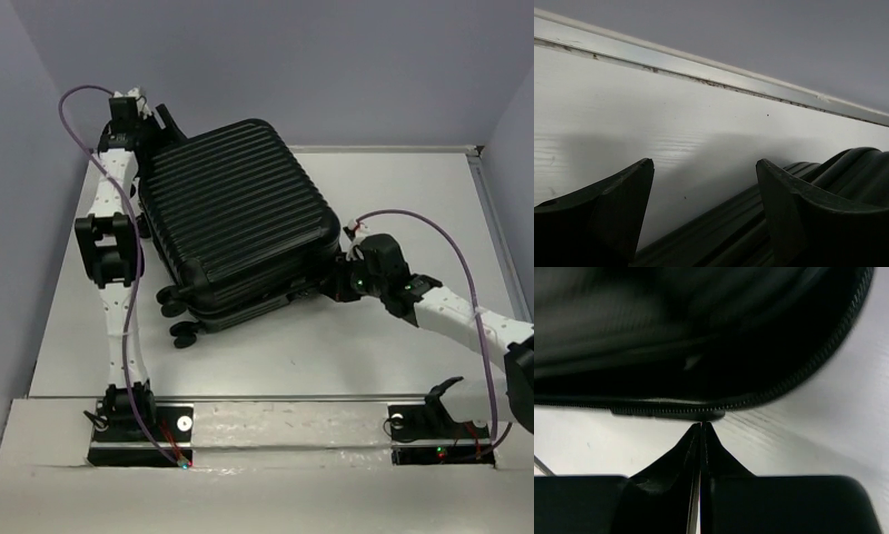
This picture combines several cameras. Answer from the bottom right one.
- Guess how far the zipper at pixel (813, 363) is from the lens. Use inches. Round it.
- 8 in.
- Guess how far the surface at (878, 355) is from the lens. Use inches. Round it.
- 7 in.
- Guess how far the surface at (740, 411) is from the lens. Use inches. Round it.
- 9 in.
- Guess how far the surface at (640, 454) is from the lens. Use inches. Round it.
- 11 in.
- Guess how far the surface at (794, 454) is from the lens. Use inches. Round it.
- 8 in.
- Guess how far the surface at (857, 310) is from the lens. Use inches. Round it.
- 7 in.
